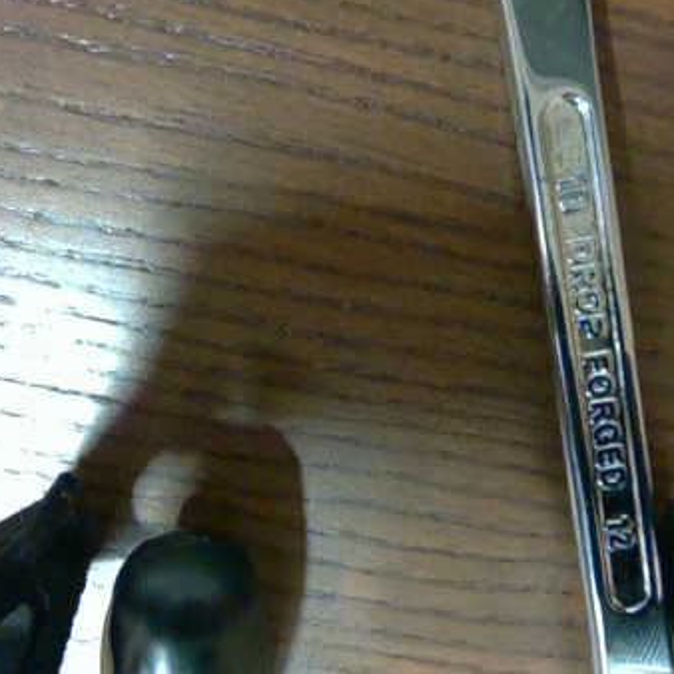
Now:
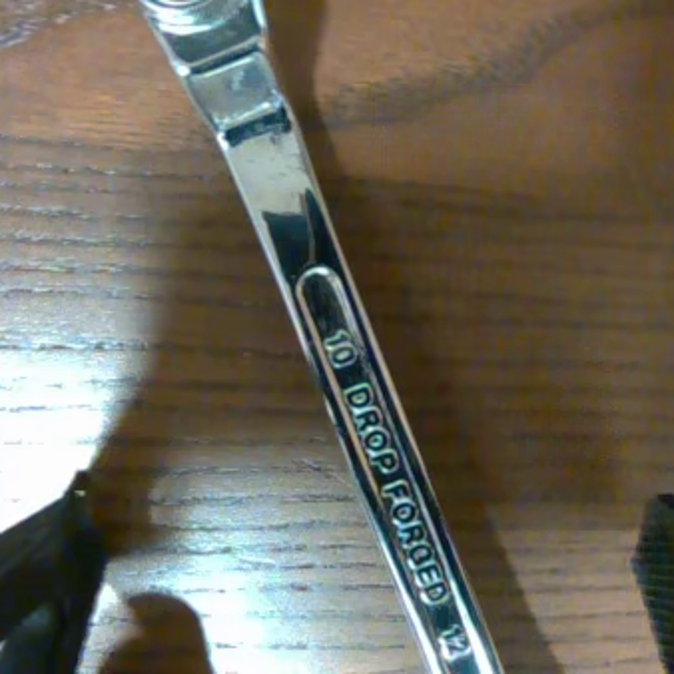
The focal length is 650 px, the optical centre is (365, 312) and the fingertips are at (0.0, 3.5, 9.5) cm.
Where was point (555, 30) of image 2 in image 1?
out of view
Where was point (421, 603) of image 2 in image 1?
[593, 485]
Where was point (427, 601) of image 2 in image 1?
[600, 484]
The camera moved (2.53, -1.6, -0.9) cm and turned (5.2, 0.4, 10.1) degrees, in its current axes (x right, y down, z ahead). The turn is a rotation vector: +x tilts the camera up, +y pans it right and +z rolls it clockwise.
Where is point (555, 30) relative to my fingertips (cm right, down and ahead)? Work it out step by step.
Match in image 1: out of view, so can't triangulate
Estimated depth ≈ 8.8 cm
Right of the camera = (x − centre x) × depth / focal length = (555 − 365) × 8.8 / 650 = 2.6 cm
Down from the camera = (y − centre y) × depth / focal length = (30 − 312) × 8.8 / 650 = -3.8 cm
Offset = (right, down, depth) − fingertips = (2.6, -3.8, 8.8) − (0.0, 3.5, 9.5) = (2.6, -7.3, -0.7) cm
Between the fingers? no
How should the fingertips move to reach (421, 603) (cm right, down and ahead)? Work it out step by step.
Match in image 1: (593, 485)
Lens distortion: small
Corrected for the turn = (593, 485) rotated by (-5.2, -0.4, -10.1) degrees = (626, 505)
Shift in x = 626 − 421 = 205 px
Pixels from centre = 626 − 365 = 261 px
Depth = (focal length × move right − pixels from centre × move ahead) / shift = (650 × 2.53 − 261 × (-0.9)) / 205 = (1644.5 − (-234.9)) / 205 = 1879.4 / 205 = 9.2 cm
Right of the camera = (x − centre x) × depth / focal length = (421 − 365) × 9.2 / 650 = 0.8 cm
Down from the camera = (y − centre y) × depth / focal length = (603 − 312) × 9.2 / 650 = 4.1 cm
Offset = (right, down, depth) − fingertips = (0.8, 4.1, 9.2) − (0.0, 3.5, 9.5) = (0.8, 0.6, -0.3) cm
Between the fingers? yes
